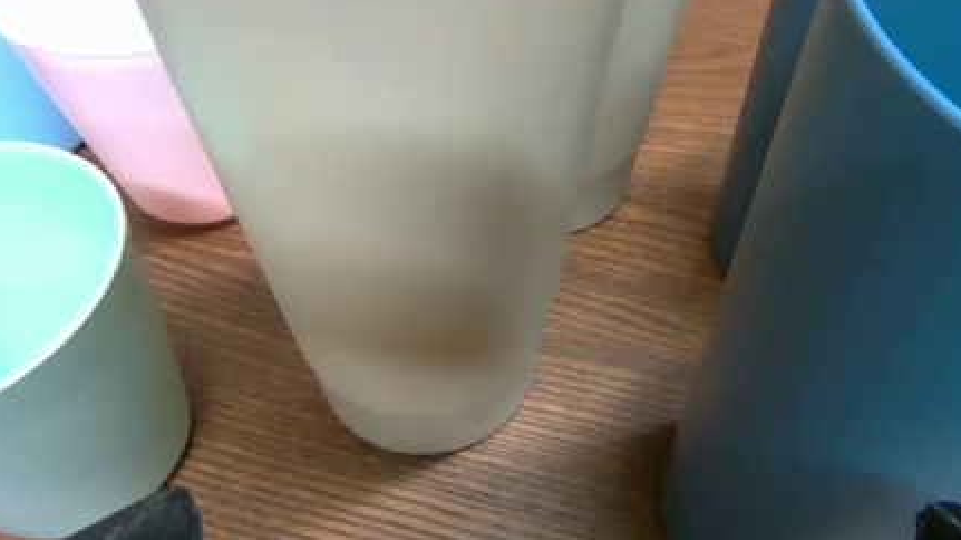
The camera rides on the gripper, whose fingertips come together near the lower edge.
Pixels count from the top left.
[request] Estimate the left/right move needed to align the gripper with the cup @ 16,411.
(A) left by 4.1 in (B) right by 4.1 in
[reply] A
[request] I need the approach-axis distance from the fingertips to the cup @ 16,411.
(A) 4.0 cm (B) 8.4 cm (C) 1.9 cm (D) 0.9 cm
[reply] A
